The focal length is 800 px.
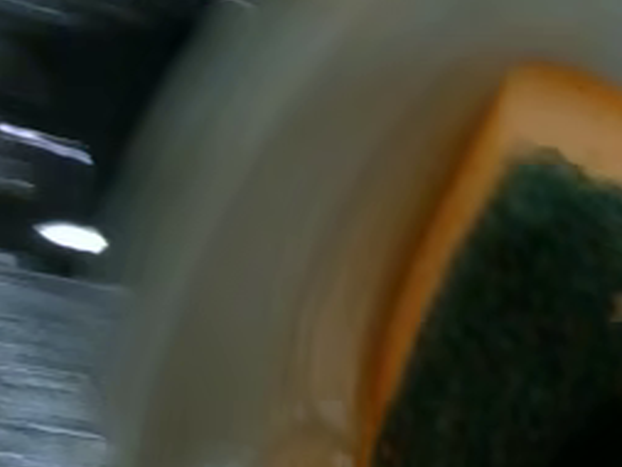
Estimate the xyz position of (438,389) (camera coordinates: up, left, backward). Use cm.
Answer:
(-1.7, -1.4, -8.5)

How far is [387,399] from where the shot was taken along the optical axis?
88mm

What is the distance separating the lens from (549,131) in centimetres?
8.4

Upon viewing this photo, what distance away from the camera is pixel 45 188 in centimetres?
8.3

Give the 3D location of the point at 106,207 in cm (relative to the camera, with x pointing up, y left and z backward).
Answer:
(0.2, 2.0, -8.5)

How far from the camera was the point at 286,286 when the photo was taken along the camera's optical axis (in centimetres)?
9.1

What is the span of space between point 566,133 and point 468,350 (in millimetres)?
26

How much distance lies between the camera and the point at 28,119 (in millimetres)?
81

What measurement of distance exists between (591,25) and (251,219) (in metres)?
0.041

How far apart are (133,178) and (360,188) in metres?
0.023

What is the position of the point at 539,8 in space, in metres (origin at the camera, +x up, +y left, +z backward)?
(0.023, -0.023, -0.079)

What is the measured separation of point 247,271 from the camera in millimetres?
90

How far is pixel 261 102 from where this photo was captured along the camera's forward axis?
0.275ft

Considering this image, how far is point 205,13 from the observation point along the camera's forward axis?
0.079m

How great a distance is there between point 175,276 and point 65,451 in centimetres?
2.4

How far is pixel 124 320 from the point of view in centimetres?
8.9

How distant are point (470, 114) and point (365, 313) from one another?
0.025m
